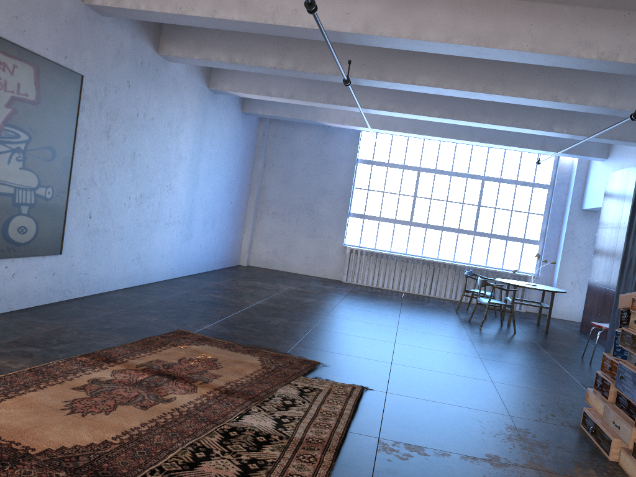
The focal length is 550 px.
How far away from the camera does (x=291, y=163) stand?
13.5m

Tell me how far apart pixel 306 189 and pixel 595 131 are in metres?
6.67

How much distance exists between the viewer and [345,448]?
3.63m

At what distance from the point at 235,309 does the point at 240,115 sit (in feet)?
18.3

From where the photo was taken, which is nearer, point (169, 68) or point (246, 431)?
point (246, 431)

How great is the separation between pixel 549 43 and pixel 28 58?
5.25m

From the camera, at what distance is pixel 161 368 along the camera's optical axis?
4591 millimetres

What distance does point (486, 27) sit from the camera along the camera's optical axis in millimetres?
5671

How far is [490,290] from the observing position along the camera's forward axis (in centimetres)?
1277

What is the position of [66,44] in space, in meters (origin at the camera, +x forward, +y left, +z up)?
(6.05, 3.03, 2.27)

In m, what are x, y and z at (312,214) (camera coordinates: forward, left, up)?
(13.47, 0.72, 0.88)

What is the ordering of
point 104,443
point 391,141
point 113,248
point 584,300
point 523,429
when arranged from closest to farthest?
point 104,443
point 523,429
point 113,248
point 584,300
point 391,141

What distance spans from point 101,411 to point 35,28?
13.5 ft

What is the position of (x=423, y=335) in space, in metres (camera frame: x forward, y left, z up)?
(8.03, -1.20, -1.23)

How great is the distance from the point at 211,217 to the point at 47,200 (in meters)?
5.07

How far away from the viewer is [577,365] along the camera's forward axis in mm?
7513

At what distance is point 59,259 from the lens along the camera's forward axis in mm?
6537

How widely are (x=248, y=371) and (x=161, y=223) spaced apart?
4.86m

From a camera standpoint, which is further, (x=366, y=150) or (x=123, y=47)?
(x=366, y=150)

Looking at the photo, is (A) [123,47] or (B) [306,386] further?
(A) [123,47]

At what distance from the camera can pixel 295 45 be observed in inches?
306

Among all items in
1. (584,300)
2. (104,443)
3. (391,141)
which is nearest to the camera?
(104,443)

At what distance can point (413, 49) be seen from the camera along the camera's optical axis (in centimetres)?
611
